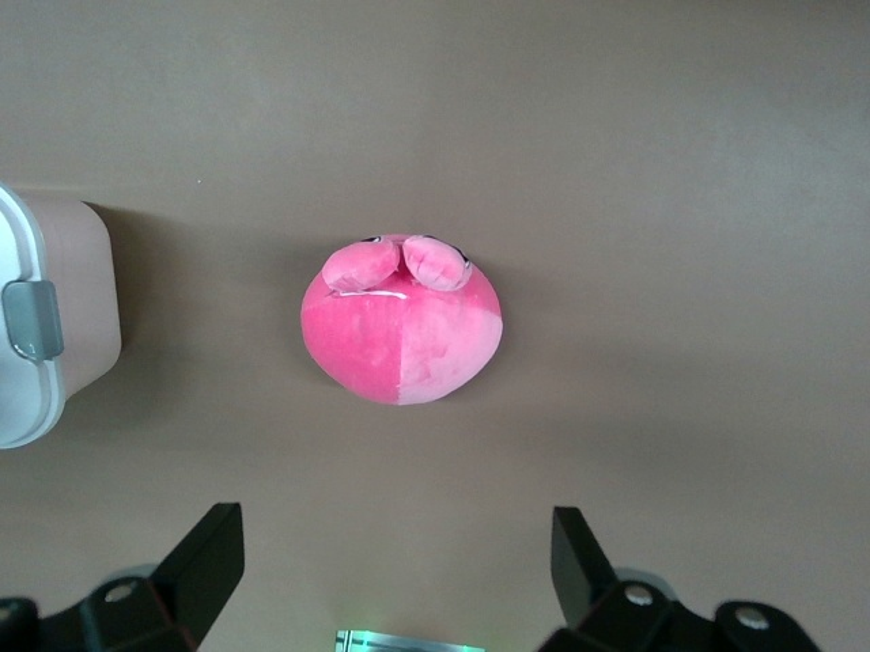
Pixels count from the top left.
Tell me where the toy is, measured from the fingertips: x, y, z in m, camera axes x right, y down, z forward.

(-0.020, -0.072, 0.267)

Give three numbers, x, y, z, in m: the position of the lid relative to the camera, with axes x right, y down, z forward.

(-0.326, 0.010, 0.418)

